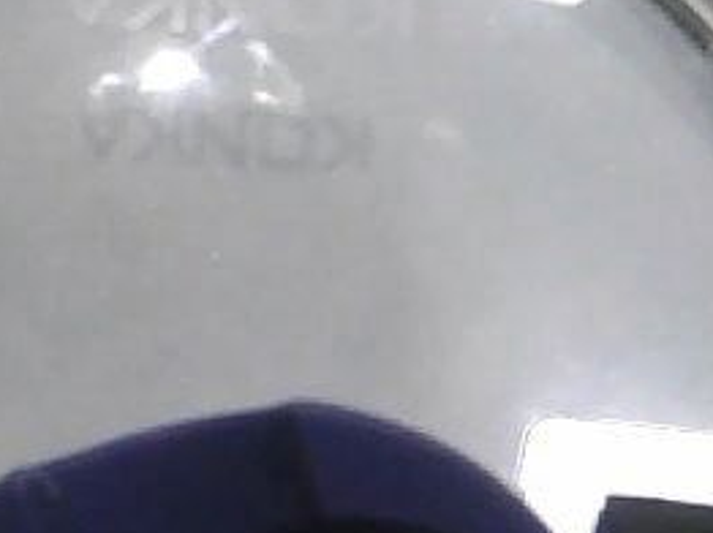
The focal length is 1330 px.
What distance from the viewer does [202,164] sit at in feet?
0.498

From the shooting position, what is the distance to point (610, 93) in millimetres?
158

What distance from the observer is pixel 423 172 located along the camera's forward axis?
6.15 inches

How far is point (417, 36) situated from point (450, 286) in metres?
0.029

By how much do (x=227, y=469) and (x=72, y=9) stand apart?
0.242 ft

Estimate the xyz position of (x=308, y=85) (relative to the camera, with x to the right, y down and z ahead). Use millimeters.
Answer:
(-5, -21, 152)

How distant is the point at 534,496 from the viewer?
16.4cm

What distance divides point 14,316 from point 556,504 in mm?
69

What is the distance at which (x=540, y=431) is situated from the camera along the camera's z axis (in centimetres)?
16.3

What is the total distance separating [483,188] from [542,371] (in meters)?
0.023

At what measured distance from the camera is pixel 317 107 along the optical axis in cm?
15.3

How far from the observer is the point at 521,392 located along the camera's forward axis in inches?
6.38

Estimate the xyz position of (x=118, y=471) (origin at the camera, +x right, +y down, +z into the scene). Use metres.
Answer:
(-0.016, 0.014, 0.090)

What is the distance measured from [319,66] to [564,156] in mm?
31

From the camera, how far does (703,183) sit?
16.0 cm

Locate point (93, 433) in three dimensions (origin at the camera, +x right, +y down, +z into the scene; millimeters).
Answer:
(-31, 20, 155)

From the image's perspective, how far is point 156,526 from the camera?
89 millimetres
